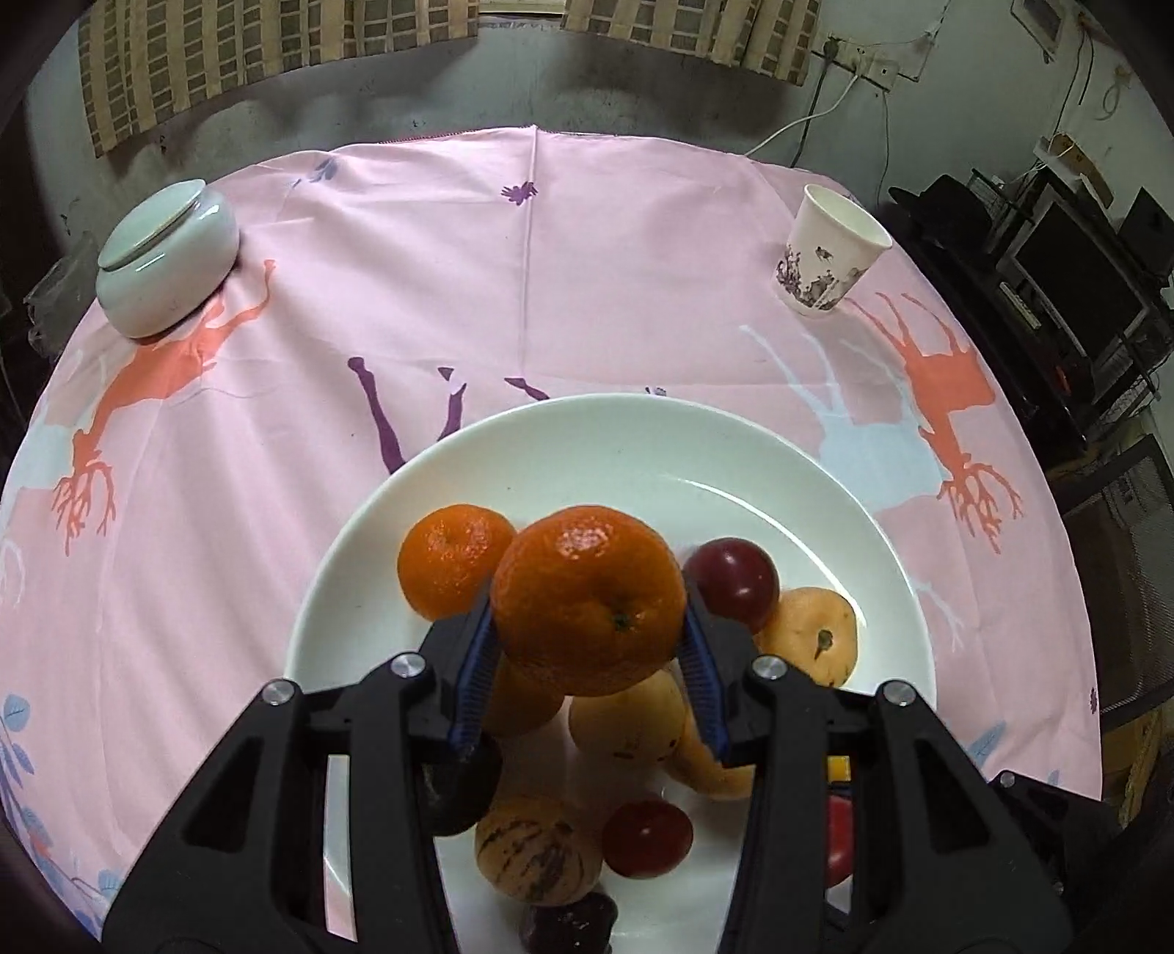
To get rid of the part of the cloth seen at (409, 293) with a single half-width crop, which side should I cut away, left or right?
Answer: Left
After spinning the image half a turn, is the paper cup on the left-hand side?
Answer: Yes
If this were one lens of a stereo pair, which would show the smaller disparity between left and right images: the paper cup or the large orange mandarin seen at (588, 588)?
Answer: The paper cup
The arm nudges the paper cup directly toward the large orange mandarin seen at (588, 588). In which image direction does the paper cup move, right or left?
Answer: Left
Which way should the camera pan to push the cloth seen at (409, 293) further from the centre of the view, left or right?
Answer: Right
